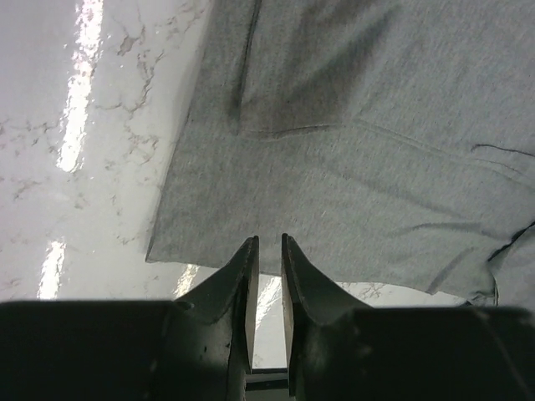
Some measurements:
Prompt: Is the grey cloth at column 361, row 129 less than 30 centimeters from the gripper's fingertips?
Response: yes

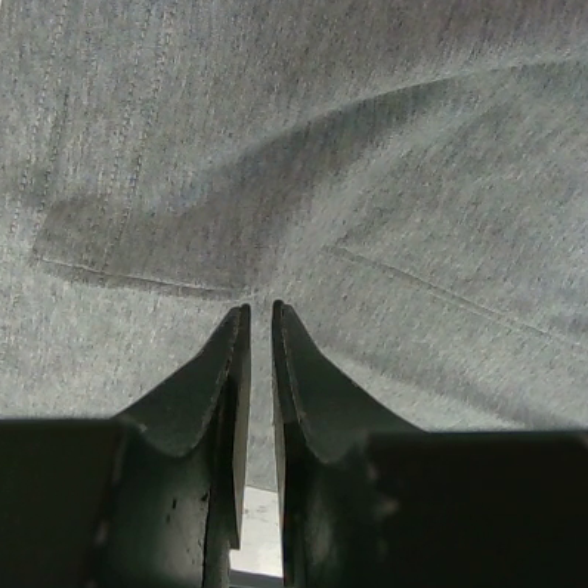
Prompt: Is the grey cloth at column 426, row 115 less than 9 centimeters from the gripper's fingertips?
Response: yes

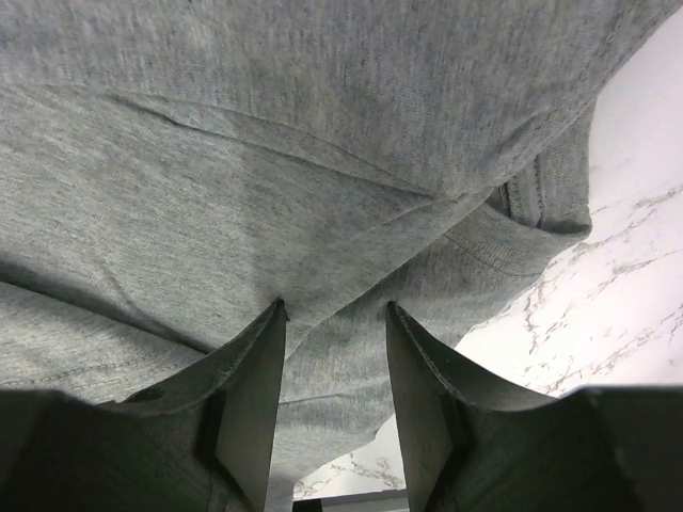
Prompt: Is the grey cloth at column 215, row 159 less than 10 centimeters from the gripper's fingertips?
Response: yes

